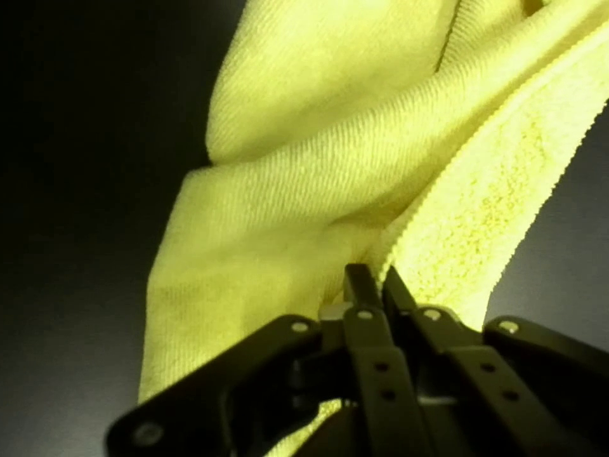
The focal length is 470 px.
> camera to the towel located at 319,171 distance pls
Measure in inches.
approximately 6 in
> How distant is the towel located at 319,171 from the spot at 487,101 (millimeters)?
approximately 68 mm
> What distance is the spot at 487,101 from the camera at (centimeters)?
approximately 17 cm
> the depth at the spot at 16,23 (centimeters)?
approximately 18 cm
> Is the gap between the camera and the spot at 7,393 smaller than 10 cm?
no
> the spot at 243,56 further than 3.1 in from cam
yes
